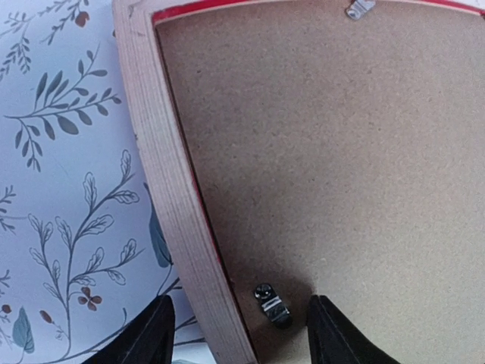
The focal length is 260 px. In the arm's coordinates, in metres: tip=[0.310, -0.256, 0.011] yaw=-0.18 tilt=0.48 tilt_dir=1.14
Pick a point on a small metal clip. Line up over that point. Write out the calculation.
Small metal clip: pixel (278, 314)
Going straight down, the gripper lands at: (241, 309)
Error right in the image ≈ 0.018 m
Error up in the image ≈ -0.007 m
Image right, in the arm's axes = (cos(yaw), sin(yaw)) = (cos(-0.18), sin(-0.18)) = (0.984, -0.179)
Image up, in the arm's axes = (-sin(yaw), cos(yaw)) = (0.179, 0.984)
Move = error right × image right + error up × image up = 0.018 × (0.984, -0.179) + (-0.007) × (0.179, 0.984) = (0.016, -0.010) m
Goal = tip + move = (0.310, -0.256) + (0.016, -0.010) = (0.326, -0.266) m
Length of the move = √(0.016² + (-0.010)²) = 0.019 m
Already lined up (within 0.02 m)? 0.019 < 0.02, so yes
